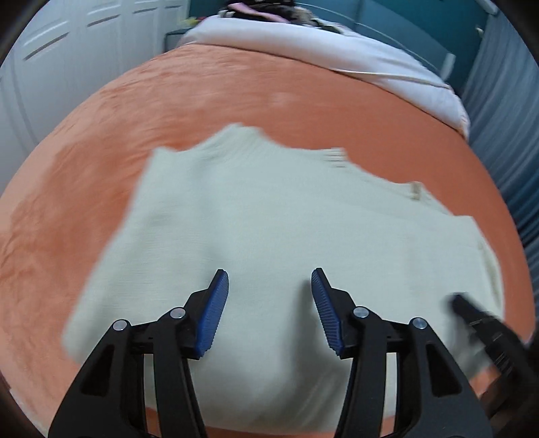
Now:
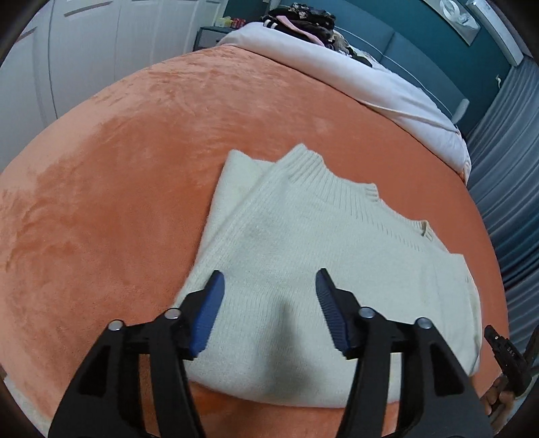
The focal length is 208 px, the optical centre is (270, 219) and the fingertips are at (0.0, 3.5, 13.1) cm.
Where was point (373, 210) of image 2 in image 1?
[340, 178]
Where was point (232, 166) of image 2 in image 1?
[151, 164]
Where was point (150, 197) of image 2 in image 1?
[86, 212]
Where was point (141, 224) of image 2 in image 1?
[79, 238]
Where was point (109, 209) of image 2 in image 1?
[57, 230]
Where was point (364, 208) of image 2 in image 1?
[327, 178]
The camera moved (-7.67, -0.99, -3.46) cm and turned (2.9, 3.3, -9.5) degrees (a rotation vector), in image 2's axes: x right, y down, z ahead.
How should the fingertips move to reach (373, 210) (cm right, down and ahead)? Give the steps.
Match in image 1: (340, 178)
Lens distortion: too large to triangulate
Depth by eye ≈ 25.3 cm
Right of the camera ≈ 13.7 cm
Down from the camera ≈ -1.3 cm
From the fingertips = (right, down, depth) − fingertips = (13.7, -1.3, 25.3) − (0.0, 3.5, 13.1) = (13.7, -4.8, 12.2) cm
Would closing now pinch that exact spot? no
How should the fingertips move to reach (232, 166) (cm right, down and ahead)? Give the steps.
Match in image 1: (151, 164)
Lens distortion: too large to triangulate
Depth by eye ≈ 21.2 cm
Right of the camera ≈ -4.0 cm
Down from the camera ≈ -5.7 cm
From the fingertips = (right, down, depth) − fingertips = (-4.0, -5.7, 21.2) − (0.0, 3.5, 13.1) = (-4.0, -9.2, 8.1) cm
Would closing now pinch that exact spot? no
